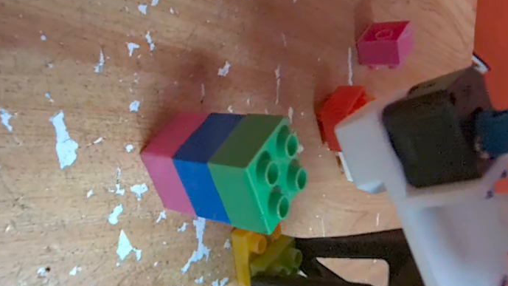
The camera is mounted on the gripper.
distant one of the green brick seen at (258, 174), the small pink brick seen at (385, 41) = small pink brick
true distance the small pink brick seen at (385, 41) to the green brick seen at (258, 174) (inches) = 9
